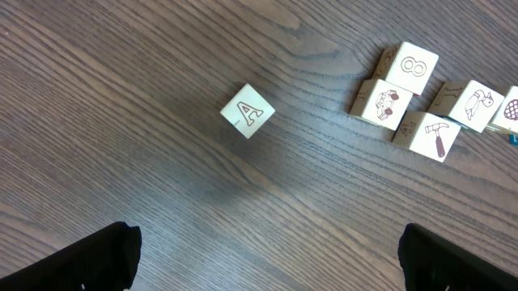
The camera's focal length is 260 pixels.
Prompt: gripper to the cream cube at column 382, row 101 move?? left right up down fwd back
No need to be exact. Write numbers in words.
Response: Right by nine centimetres, up by two centimetres and forward by twelve centimetres

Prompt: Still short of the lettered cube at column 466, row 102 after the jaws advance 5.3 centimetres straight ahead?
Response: Yes

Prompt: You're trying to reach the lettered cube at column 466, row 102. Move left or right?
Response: Right

